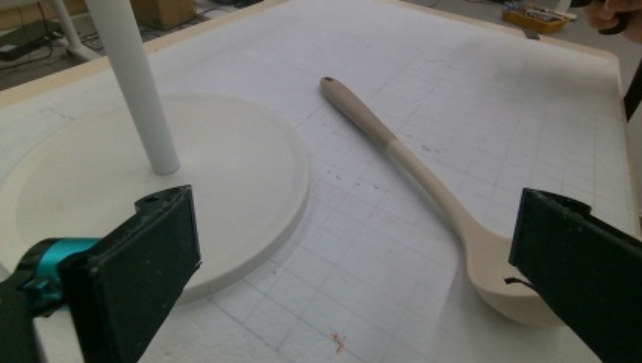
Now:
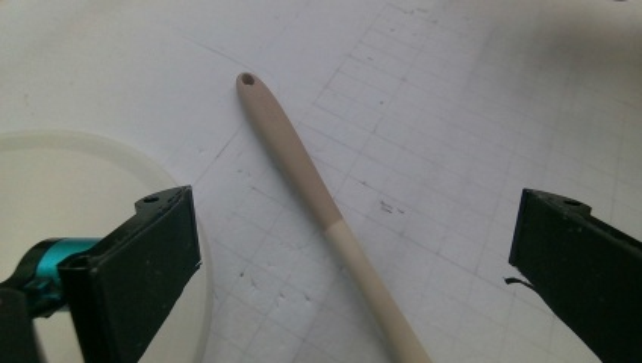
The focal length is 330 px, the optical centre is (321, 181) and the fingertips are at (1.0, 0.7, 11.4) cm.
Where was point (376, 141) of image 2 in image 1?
[415, 117]
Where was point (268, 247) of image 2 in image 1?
[346, 160]
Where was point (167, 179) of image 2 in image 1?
[281, 119]
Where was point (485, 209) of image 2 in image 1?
[498, 155]
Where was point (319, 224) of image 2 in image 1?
[381, 144]
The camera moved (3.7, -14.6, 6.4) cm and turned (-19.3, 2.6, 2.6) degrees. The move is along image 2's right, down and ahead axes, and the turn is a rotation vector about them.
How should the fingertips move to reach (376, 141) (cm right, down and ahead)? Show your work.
Same point in image 1: (415, 117)
Lens distortion: small
With the camera's turn undone = (415, 117) rotated by (19.3, -2.6, -2.6) degrees = (405, -15)
Shift in y = -15 - 141 = -156 px
Pixels from centre = -15 - 181 = -196 px
Depth = (focal length * move down - pixels from centre * move ahead) / shift = (330 * (-14.6) - (-196) * 6.4) / (-156) = (-4818 - (-1254.4)) / (-156) = -3563.6 / (-156) = 22.8 cm
Right of the camera = (x - centre x) * depth / focal length = (376 - 321) * 22.8 / 330 = 3.8 cm
Down from the camera = (y - centre y) * depth / focal length = (141 - 181) * 22.8 / 330 = -2.8 cm
From the fingertips = (right, down, depth) - fingertips = (3.8, -2.8, 22.8) - (1.0, 0.7, 11.4) = (2.8, -3.5, 11.4) cm
Is that point where the fingertips would close? no
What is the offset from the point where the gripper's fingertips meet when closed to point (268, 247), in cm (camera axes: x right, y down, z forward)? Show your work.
Same point in image 1: (346, 160)
Lens distortion: small
With the camera's turn undone = (346, 160) rotated by (19.3, -2.6, -2.6) degrees = (329, 41)
Shift in y = 41 - 247 = -206 px
Pixels from centre = 41 - 181 = -140 px
Depth = (focal length * move down - pixels from centre * move ahead) / shift = (330 * (-14.6) - (-140) * 6.4) / (-206) = (-4818 - (-896)) / (-206) = -3922 / (-206) = 19.0 cm
Right of the camera = (x - centre x) * depth / focal length = (268 - 321) * 19.0 / 330 = -3.1 cm
Down from the camera = (y - centre y) * depth / focal length = (247 - 181) * 19.0 / 330 = 3.8 cm
From the fingertips = (right, down, depth) - fingertips = (-3.1, 3.8, 19.0) - (1.0, 0.7, 11.4) = (-4.1, 3.1, 7.6) cm
Is that point where the fingertips would close? no
